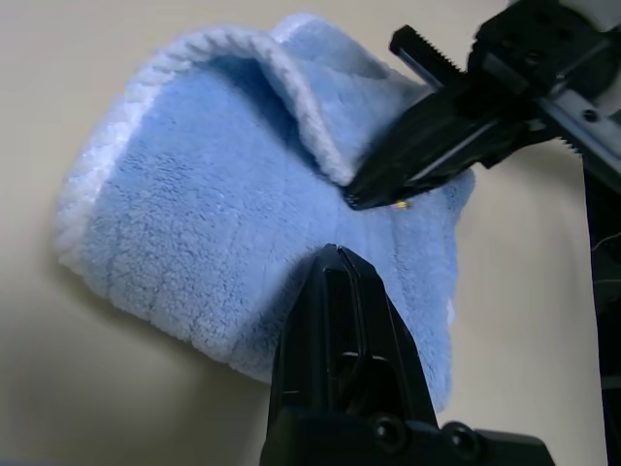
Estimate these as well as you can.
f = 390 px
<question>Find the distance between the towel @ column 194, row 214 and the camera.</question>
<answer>roughly 12.3 cm</answer>
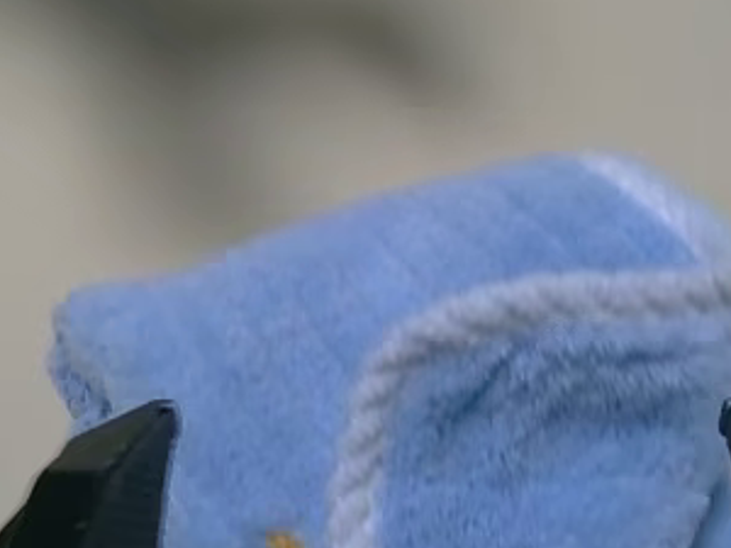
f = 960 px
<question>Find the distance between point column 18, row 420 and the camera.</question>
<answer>roughly 21.0 cm</answer>
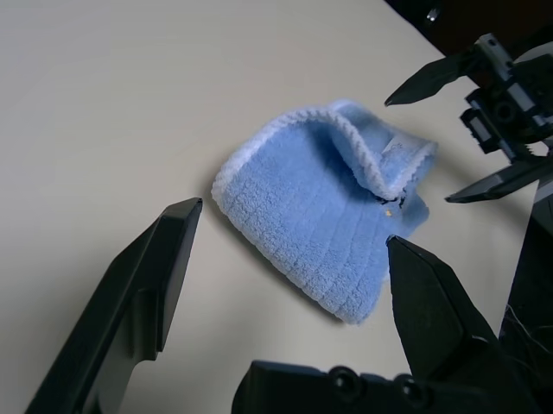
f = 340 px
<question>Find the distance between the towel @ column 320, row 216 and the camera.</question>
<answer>roughly 23.3 cm</answer>
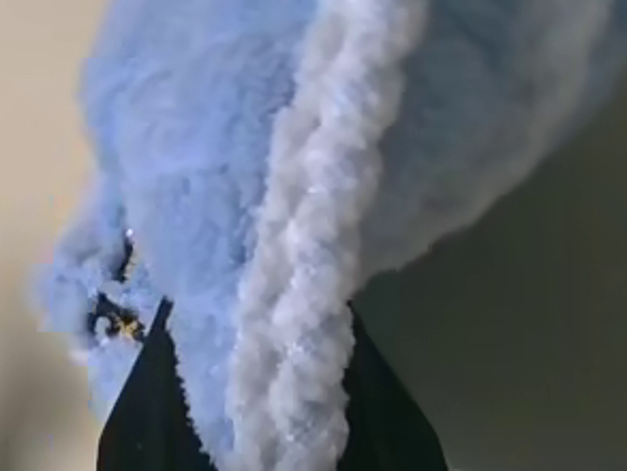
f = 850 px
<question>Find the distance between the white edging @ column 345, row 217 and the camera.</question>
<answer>roughly 8.1 cm</answer>
